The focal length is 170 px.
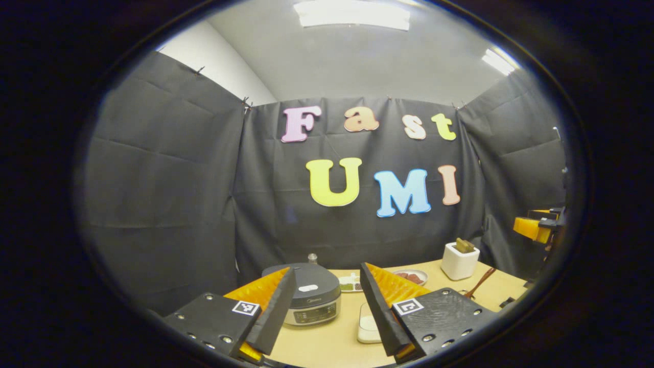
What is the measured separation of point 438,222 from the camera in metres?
0.886

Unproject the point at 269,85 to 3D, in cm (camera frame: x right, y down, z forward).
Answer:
(-113.2, -222.2, 250.2)

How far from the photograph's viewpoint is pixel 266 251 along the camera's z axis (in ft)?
3.109

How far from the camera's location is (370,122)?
1.085 meters

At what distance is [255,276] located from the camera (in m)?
0.929

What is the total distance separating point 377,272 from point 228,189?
3.722ft

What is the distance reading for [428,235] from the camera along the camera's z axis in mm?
881

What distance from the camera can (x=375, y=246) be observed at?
913 millimetres

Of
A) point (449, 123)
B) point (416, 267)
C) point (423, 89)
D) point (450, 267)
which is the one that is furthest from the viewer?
point (423, 89)

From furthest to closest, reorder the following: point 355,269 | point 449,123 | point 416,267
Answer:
point 449,123 > point 355,269 > point 416,267

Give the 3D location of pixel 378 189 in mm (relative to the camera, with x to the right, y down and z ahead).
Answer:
(327, 38, 979)

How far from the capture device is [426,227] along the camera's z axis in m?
0.894

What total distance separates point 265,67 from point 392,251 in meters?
3.292

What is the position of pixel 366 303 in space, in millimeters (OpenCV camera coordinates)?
(154, 527, 457)

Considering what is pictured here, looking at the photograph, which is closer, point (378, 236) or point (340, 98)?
point (378, 236)

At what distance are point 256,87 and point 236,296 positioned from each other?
311.8 centimetres

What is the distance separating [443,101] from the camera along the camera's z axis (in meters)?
2.233

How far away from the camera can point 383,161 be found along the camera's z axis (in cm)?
101.3

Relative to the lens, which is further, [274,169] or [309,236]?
[274,169]

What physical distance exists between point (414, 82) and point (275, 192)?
2984mm

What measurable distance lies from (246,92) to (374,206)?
251.0 cm

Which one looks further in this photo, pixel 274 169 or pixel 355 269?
pixel 274 169

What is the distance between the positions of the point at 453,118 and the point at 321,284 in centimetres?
169.2
